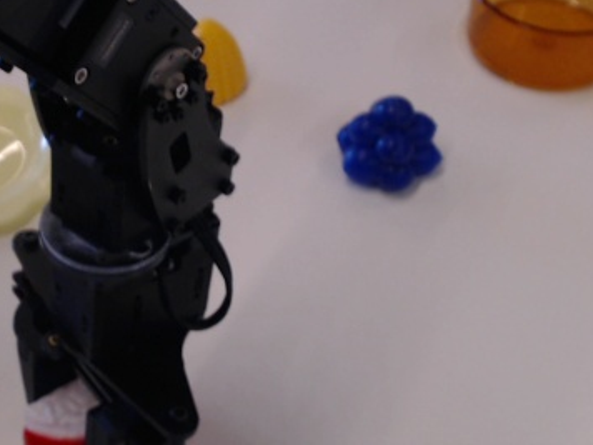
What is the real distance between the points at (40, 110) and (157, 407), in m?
0.100
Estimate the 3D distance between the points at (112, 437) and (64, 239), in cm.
6.9
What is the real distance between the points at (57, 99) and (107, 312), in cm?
6.9
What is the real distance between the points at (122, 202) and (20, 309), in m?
0.096
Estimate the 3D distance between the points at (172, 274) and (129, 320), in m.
0.021
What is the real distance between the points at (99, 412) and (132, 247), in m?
0.067
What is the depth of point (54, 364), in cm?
37.6
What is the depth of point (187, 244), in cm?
31.6
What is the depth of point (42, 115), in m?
0.289
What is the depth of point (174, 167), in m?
0.277
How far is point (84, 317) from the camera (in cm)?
31.8
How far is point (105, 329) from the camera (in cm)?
31.8
